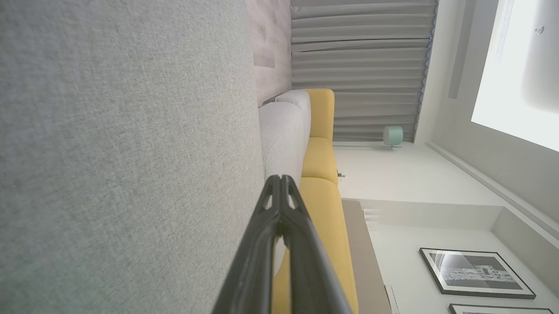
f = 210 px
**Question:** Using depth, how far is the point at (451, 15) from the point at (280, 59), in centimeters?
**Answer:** roughly 244.9 centimeters

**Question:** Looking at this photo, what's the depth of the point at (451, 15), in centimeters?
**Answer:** roughly 270.3 centimeters

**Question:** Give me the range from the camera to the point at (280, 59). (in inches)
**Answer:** roughly 95.0 inches

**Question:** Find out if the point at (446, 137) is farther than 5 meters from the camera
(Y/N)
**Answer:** N

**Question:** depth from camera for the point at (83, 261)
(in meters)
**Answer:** roughly 0.098 meters

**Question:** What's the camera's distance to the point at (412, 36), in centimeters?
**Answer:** roughly 292.5 centimeters

